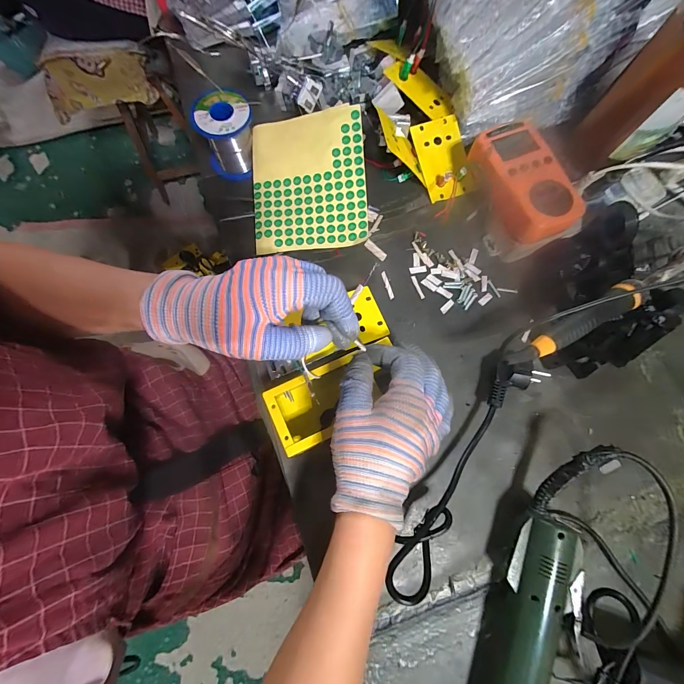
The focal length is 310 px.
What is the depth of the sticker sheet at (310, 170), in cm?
35.3
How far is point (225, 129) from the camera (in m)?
0.331
